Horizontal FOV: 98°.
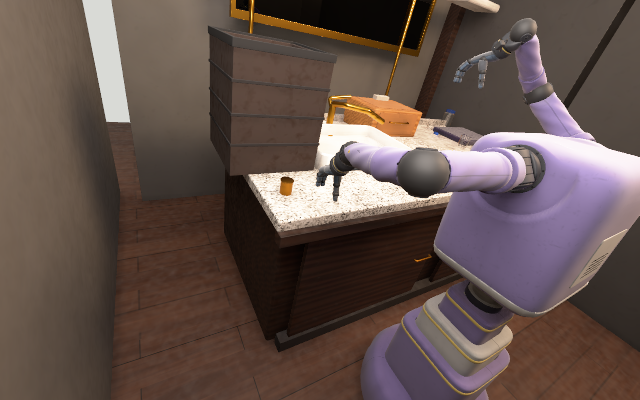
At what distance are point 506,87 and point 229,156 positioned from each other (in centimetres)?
249.2

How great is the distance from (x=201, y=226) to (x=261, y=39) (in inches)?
56.05

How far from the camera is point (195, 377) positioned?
1.273 meters

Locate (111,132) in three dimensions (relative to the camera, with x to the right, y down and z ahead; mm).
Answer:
(-2403, -778, 3241)

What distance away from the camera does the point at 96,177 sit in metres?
1.421

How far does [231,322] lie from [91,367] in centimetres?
66.1

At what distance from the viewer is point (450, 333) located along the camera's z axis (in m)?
1.027

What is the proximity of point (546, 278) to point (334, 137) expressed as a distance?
53.77 inches

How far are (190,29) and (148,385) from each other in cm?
201.7

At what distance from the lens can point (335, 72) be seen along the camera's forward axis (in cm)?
249.1

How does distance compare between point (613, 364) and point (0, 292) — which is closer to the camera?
point (0, 292)

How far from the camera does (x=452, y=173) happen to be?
507 millimetres

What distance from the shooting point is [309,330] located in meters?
1.490

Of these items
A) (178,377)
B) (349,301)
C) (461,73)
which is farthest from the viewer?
(349,301)

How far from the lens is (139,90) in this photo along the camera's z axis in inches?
74.00

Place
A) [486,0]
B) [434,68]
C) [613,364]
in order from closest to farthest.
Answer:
[613,364] → [486,0] → [434,68]

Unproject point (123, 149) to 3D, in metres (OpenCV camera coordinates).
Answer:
(-2.063, -0.530, 2.952)

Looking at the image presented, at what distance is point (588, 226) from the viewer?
24.24 inches

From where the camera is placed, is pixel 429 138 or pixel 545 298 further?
pixel 429 138

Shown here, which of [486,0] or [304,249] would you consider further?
[486,0]

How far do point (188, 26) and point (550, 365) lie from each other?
3.079 m

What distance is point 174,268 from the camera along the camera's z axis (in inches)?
69.59

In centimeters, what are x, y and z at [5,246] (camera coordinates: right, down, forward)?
(-57.9, 8.6, 51.7)
